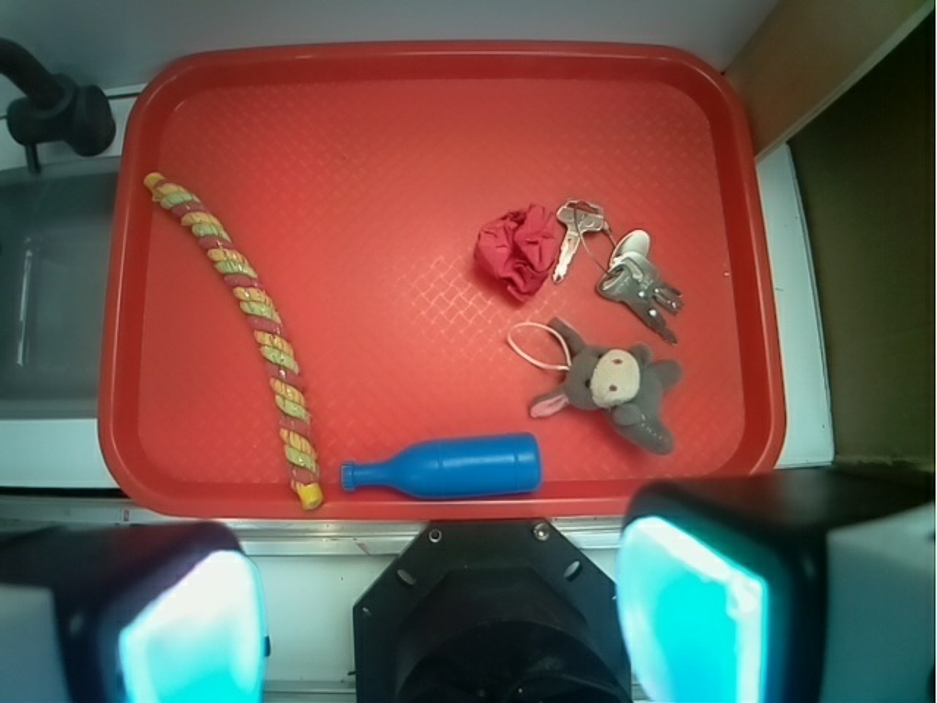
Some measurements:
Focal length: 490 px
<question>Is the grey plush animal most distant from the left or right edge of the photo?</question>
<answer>left</answer>
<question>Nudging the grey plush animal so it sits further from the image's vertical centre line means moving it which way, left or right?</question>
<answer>right</answer>
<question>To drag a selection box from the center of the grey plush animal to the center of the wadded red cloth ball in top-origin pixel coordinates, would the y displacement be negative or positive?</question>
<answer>negative</answer>
